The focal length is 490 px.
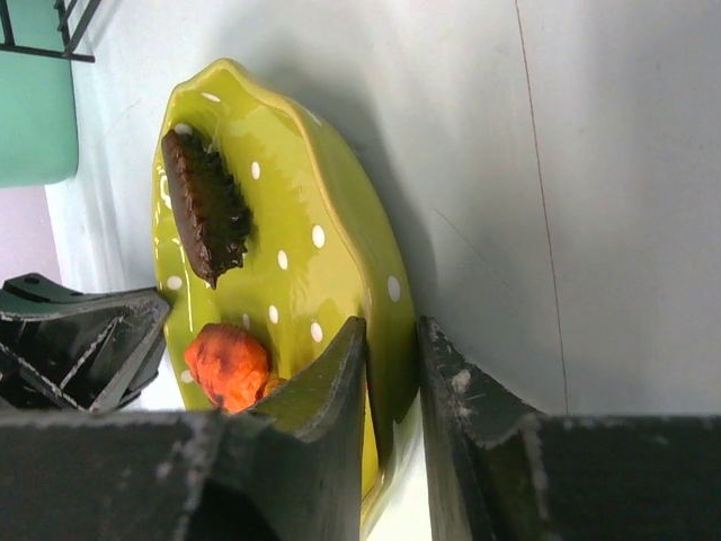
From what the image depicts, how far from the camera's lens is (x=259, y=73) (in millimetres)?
204

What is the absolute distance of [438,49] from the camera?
0.131 metres

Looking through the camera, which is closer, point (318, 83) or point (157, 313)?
point (318, 83)

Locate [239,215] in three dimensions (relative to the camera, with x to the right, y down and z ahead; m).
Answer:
(-0.047, -0.022, 0.196)

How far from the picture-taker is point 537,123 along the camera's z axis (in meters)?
0.111

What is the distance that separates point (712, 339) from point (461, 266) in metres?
0.063

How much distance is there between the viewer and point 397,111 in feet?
0.480

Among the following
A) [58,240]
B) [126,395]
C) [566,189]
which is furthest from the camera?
[58,240]

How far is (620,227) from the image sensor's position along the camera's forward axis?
10.0 cm

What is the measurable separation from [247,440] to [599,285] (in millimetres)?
95

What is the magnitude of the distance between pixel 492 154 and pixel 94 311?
0.244 m

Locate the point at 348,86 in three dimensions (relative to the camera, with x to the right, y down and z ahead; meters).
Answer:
(-0.004, -0.061, 0.162)

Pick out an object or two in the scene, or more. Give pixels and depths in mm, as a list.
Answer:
- plate [299,283]: 182 mm

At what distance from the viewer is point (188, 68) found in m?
0.255

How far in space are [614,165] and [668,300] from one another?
3.0cm

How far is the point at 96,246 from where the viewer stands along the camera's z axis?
0.471 m

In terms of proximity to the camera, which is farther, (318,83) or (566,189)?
(318,83)

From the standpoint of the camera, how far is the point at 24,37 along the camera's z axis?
40.8 centimetres
